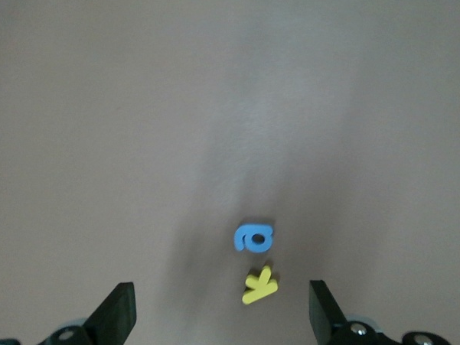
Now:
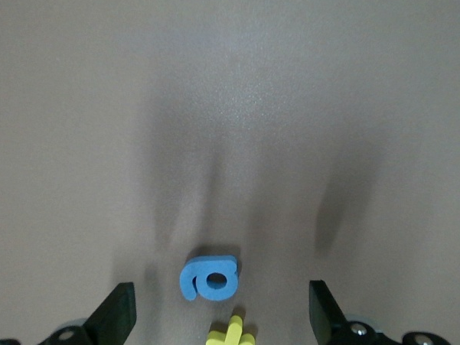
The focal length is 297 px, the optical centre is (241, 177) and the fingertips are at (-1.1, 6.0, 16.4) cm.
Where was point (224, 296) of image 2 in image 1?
[262, 249]
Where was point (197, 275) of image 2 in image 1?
[246, 234]
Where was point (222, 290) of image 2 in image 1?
[261, 245]
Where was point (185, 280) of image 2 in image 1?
[237, 237]
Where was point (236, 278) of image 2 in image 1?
[271, 239]
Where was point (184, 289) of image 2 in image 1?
[236, 243]
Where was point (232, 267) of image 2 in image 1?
[269, 231]
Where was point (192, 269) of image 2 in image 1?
[243, 230]
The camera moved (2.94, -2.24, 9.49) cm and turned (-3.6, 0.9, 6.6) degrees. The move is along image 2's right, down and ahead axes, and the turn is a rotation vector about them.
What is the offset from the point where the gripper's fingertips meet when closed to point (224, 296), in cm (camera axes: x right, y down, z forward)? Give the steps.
Match in image 1: (262, 249)
Lens distortion: small
With the camera's turn undone = (262, 249) rotated by (3.6, -0.9, -6.6) degrees = (264, 227)
Parallax in y = 227 - 296 = -69 px
Pixels from centre = 227 - 177 = 50 px
Depth = (focal length * move down - pixels from centre * move ahead) / parallax = (297 * (-2.24) - 50 * 9.49) / (-69) = (-665.28 - 474.5) / (-69) = -1139.78 / (-69) = 16.5 cm
Right of the camera = (x - centre x) * depth / focal length = (224 - 241) * 16.5 / 297 = -0.9 cm
Down from the camera = (y - centre y) * depth / focal length = (296 - 177) * 16.5 / 297 = 6.6 cm
Offset = (right, down, depth) - fingertips = (-0.9, 6.6, 16.5) - (-1.1, 6.0, 16.4) = (0.2, 0.6, 0.1) cm
Between the fingers? yes
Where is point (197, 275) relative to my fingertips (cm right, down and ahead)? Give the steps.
Match in image 1: (246, 234)
Lens distortion: small
With the camera's turn undone = (246, 234) rotated by (3.6, -0.9, -6.6) degrees = (247, 214)
Parallax in y = 214 - 275 = -61 px
Pixels from centre = 214 - 177 = 37 px
Depth = (focal length * move down - pixels from centre * move ahead) / parallax = (297 * (-2.24) - 37 * 9.49) / (-61) = (-665.28 - 351.13) / (-61) = -1016.41 / (-61) = 16.7 cm
Right of the camera = (x - centre x) * depth / focal length = (197 - 241) * 16.7 / 297 = -2.5 cm
Down from the camera = (y - centre y) * depth / focal length = (275 - 177) * 16.7 / 297 = 5.5 cm
Offset = (right, down, depth) - fingertips = (-2.5, 5.5, 16.7) - (-1.1, 6.0, 16.4) = (-1.4, -0.5, 0.3) cm
Between the fingers? yes
